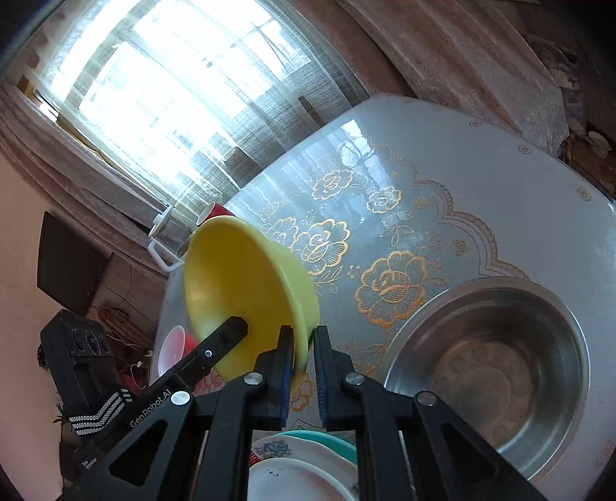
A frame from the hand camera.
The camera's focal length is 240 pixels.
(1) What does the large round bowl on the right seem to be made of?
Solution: shiny metal
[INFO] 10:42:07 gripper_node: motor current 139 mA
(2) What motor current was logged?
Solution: 139 mA
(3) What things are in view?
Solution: bowls, cups, plates, table, curtains, window, gripper
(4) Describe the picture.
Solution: A black gripper holds a bowl over a table with a floral cloth, near a curtained window.
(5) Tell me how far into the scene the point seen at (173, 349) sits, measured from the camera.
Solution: 41.5 centimeters
